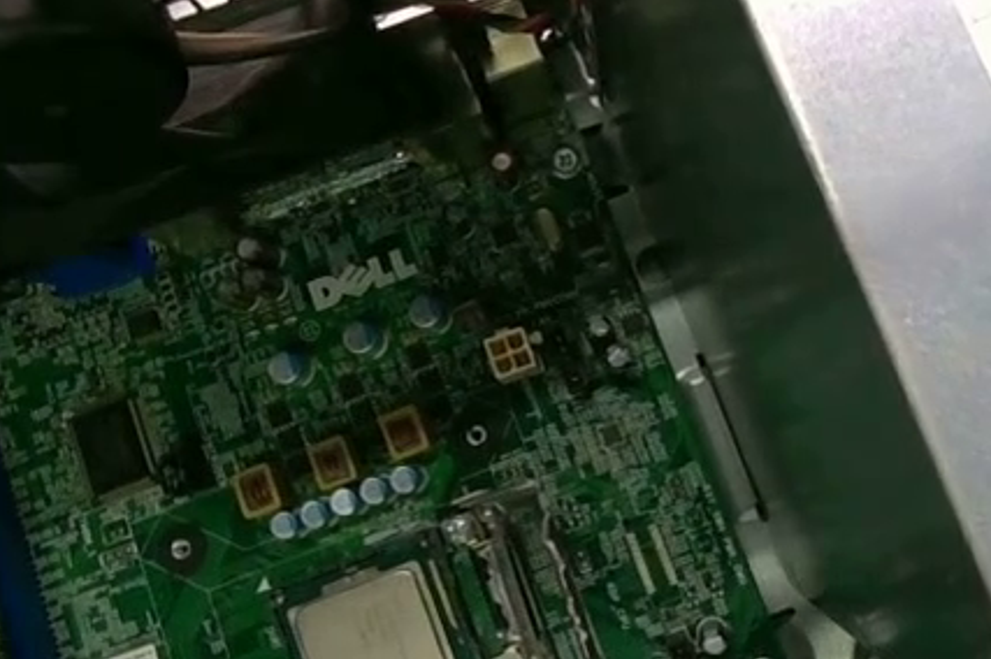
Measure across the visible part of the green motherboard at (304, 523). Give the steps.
Physical span ≈ 15.9 cm
Opposite edges: (43, 600), (686, 411)
Span in the image = √((686 − 43)² + (600 − 411)²) = 670 px
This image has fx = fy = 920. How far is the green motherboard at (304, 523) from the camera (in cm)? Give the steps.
Depth = focal length × physical span / span in the image = 920 × 15.9 / 670 = 21.8 cm
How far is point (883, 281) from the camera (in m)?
0.083
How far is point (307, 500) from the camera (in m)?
0.219
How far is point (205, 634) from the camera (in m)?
0.215
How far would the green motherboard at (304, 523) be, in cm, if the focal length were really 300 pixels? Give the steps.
Depth = focal length × physical span / span in the image = 300 × 15.9 / 670 = 7.1 cm
